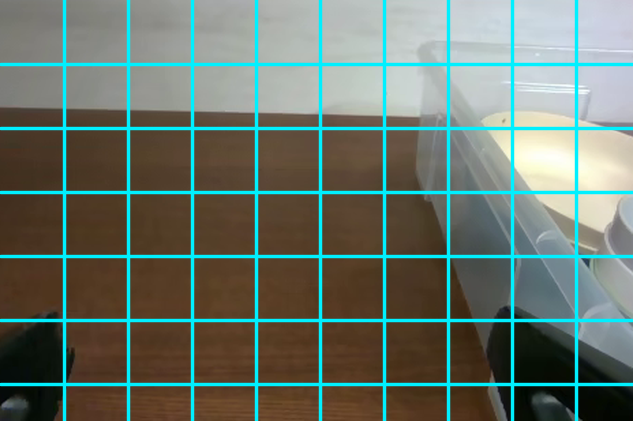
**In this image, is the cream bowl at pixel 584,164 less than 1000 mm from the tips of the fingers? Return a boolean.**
True

